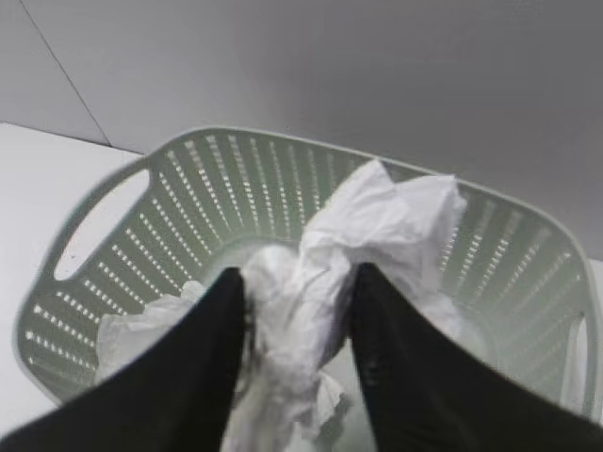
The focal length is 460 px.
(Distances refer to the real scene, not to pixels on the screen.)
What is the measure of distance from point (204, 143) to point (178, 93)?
0.343ft

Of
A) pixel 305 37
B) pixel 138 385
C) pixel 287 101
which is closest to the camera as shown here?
pixel 138 385

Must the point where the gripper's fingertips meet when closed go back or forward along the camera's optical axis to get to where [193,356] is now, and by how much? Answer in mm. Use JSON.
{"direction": "back", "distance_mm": 41}

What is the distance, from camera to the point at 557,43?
0.24 metres

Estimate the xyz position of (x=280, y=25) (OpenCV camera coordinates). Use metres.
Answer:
(-0.015, -0.118, 0.298)

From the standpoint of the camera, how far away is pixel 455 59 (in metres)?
0.27

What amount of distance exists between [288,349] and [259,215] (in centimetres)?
25.3

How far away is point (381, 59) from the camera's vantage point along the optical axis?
0.29m

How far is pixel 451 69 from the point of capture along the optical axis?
278 millimetres

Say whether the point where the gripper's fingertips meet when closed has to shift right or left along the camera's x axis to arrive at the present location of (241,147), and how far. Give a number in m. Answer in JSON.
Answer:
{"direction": "left", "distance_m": 0.041}

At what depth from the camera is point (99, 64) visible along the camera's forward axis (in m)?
0.40

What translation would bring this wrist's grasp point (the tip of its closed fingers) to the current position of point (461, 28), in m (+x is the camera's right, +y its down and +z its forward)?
(0.088, -0.124, 0.134)

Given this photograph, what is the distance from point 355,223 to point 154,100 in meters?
0.34

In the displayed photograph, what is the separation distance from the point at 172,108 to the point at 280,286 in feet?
1.09

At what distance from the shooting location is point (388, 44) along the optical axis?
0.28 metres

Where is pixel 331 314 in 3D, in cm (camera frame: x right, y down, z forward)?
(0.7, 2.6, 11.5)

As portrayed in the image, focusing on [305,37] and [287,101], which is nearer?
[305,37]

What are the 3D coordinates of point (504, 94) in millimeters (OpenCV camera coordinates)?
(121, -69, 280)

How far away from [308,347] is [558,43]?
8.69 inches

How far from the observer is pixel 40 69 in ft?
1.42

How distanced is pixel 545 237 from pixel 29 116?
52.0 centimetres

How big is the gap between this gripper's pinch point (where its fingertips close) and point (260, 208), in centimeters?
24.2

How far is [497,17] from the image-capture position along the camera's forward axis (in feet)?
0.80

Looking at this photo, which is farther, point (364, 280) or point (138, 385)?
point (364, 280)

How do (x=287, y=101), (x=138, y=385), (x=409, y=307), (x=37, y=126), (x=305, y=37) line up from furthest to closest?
(x=37, y=126) > (x=287, y=101) > (x=305, y=37) > (x=409, y=307) > (x=138, y=385)

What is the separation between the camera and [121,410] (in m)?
0.06

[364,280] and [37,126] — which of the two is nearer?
[364,280]
